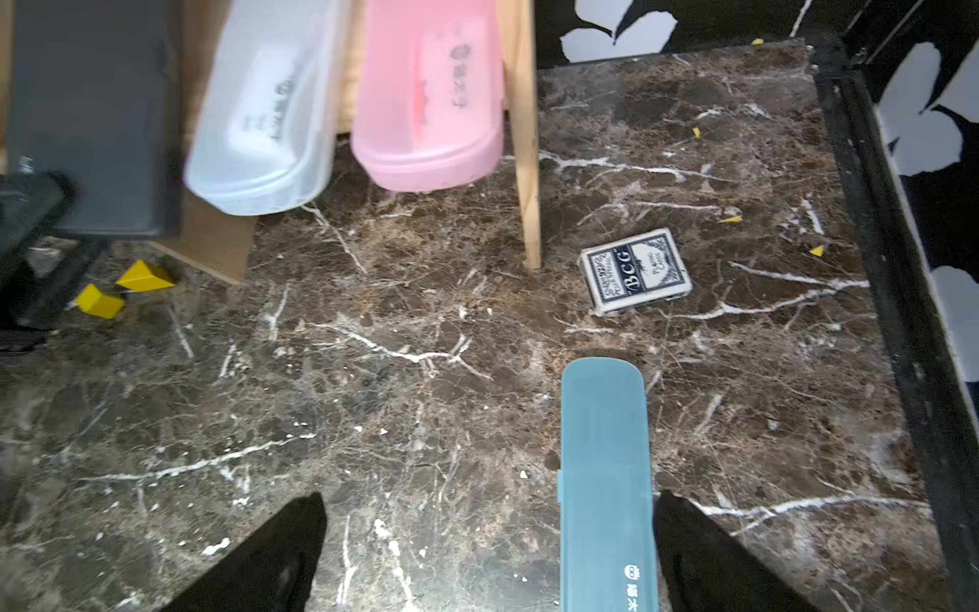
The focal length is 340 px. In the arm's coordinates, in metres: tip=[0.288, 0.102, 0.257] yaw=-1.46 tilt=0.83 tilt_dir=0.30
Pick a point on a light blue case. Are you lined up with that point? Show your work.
Light blue case: pixel (603, 477)
Spot straight below the gripper: (537, 467)
Offset right in the picture ≈ 0.057 m
Offset up in the picture ≈ -0.005 m
Picture right, in the arm's axes = (cos(yaw), sin(yaw)) = (cos(-1.46), sin(-1.46)) = (0.111, -0.994)
Picture up, in the arm's axes = (-sin(yaw), cos(yaw)) = (0.994, 0.111)
Move = offset right × picture right + offset up × picture up = 0.057 × (0.111, -0.994) + (-0.005) × (0.994, 0.111) = (0.001, -0.057) m
Target = tip + move = (0.288, 0.102) + (0.001, -0.057) = (0.289, 0.045) m
Distance to move = √(0.001² + (-0.057)²) = 0.057 m
Lined up (within 0.02 m)? 0.057 ≥ 0.02, so no
